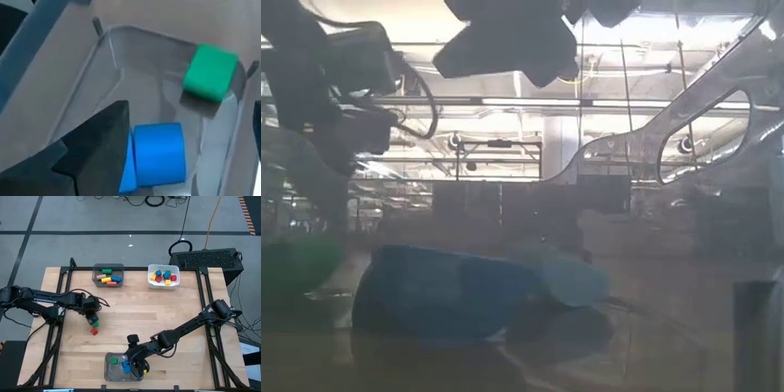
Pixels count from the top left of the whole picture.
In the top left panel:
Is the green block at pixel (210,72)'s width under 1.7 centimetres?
no

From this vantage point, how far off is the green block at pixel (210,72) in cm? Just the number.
21

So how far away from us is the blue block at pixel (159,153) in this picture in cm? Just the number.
18

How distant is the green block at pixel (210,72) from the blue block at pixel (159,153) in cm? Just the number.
6

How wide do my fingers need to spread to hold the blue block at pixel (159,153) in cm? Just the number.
3

